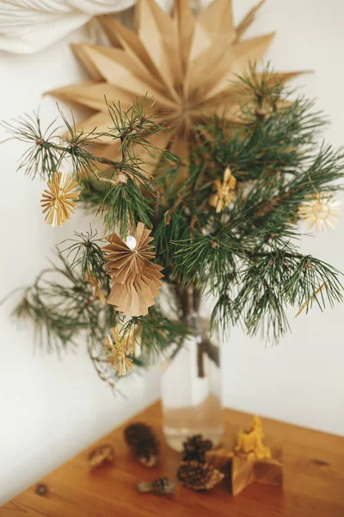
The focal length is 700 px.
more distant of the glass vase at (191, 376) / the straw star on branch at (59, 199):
glass vase
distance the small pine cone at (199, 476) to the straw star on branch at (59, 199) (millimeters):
427
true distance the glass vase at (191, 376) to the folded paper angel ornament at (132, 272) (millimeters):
329
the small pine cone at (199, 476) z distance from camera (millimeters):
936
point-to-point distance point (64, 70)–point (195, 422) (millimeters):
548
